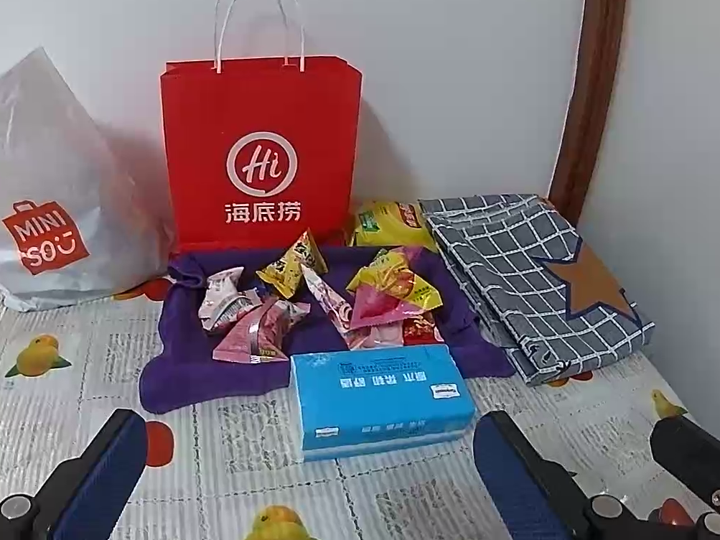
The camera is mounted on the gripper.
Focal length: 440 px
Were the photo reflected across its vertical midline, where would the checked cloth at (527, 284) end up, left or right?
left

Poking the purple cloth at (183, 378) so it moves toward the image's vertical centre line: right or left side?
left

